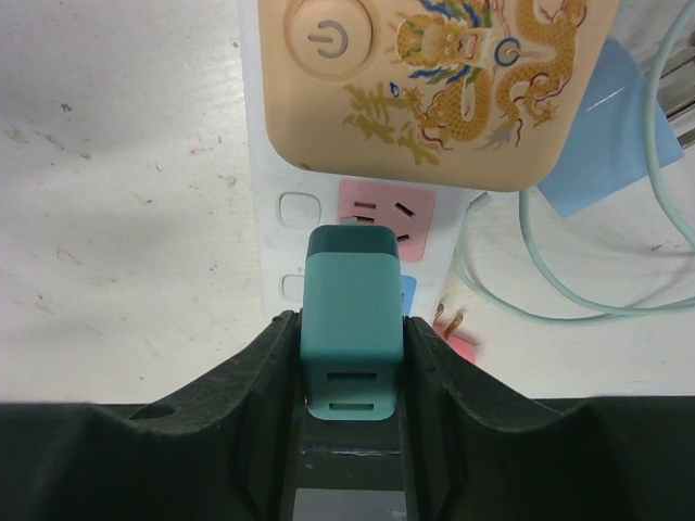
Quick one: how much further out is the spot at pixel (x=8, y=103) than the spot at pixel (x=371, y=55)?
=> The spot at pixel (x=8, y=103) sits deeper in the scene than the spot at pixel (x=371, y=55), by 12.0 cm.
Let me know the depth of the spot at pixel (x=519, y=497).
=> The picture puts the spot at pixel (x=519, y=497) at a depth of 5.1 cm.
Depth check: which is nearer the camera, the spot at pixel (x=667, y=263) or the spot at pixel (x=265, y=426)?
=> The nearer to the camera, of the spot at pixel (x=667, y=263) and the spot at pixel (x=265, y=426), is the spot at pixel (x=265, y=426).
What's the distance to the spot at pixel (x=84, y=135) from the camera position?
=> The distance from the camera to the spot at pixel (x=84, y=135) is 20.3 cm.
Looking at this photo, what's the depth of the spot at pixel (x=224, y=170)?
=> The distance between the lens and the spot at pixel (x=224, y=170) is 20.5 cm.
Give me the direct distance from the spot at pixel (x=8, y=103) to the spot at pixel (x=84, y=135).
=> The segment joining the spot at pixel (x=8, y=103) and the spot at pixel (x=84, y=135) has a length of 3.1 cm.
